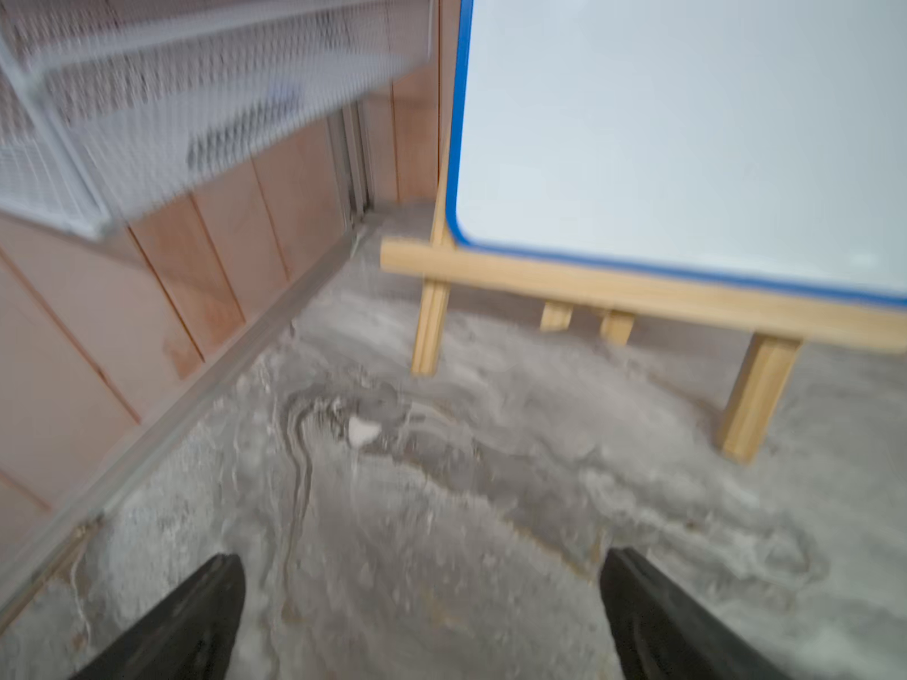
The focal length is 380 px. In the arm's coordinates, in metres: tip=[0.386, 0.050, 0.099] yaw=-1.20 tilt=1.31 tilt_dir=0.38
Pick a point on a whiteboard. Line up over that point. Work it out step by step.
Whiteboard: pixel (712, 128)
Going straight down, the gripper lands at: (431, 652)
Offset right in the image ≈ 0.118 m
Offset up in the image ≈ 0.130 m
Image right, in the arm's axes = (cos(yaw), sin(yaw)) = (cos(-1.20), sin(-1.20)) = (0.362, -0.932)
Image up, in the arm's axes = (-sin(yaw), cos(yaw)) = (0.932, 0.362)
Move = offset right · image right + offset up · image up = 0.118 · (0.362, -0.932) + 0.130 · (0.932, 0.362) = (0.164, -0.063) m
Target = tip + move = (0.386, 0.050) + (0.164, -0.063) = (0.550, -0.013) m
Length of the move = √(0.164² + (-0.063)²) = 0.176 m
Lined up to begin with (within 0.02 m)? 0.176 ≥ 0.02, so no
